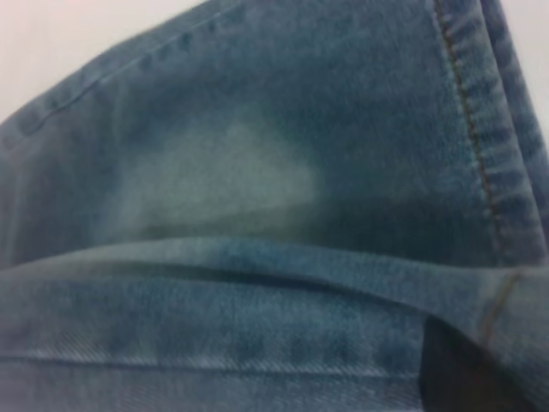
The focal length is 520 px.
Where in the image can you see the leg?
(258, 172)

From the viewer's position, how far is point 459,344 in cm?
10.7

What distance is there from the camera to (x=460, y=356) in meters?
0.10
